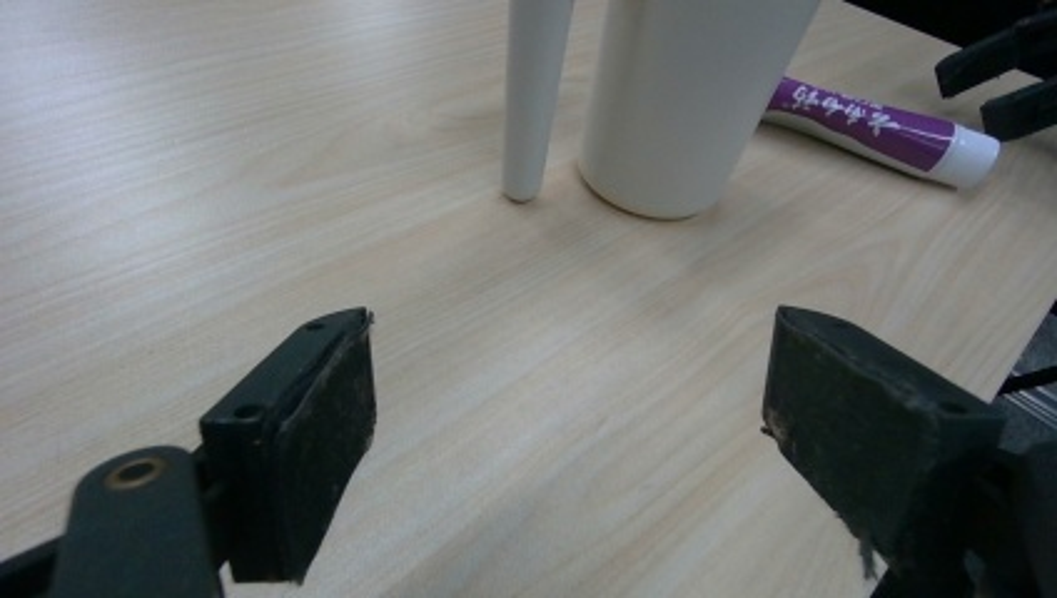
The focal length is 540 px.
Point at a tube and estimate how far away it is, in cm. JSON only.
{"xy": [881, 128], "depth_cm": 27.7}
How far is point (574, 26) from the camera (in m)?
0.376
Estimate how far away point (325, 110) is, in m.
0.267
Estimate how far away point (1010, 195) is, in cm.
29.7
